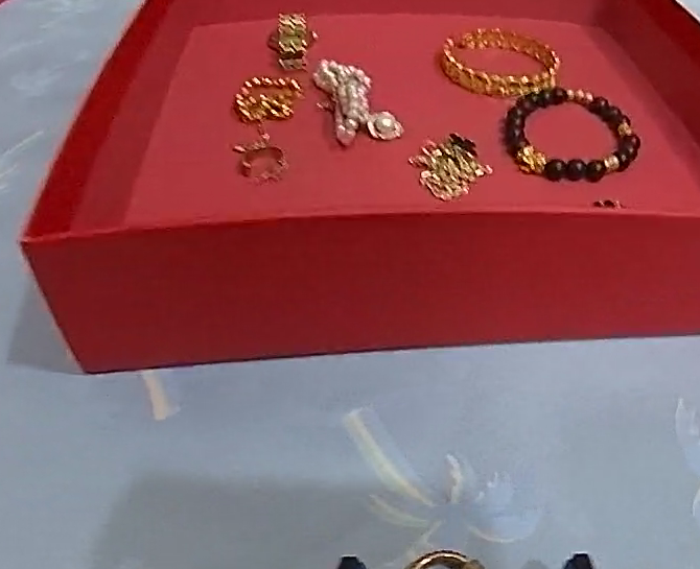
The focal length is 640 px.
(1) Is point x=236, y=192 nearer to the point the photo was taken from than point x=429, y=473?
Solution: No
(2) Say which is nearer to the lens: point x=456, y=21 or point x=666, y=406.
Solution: Point x=666, y=406
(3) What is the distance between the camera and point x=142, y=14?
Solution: 23.8 cm
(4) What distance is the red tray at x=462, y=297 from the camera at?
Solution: 15.9 cm
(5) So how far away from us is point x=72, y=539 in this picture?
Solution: 13.4 cm
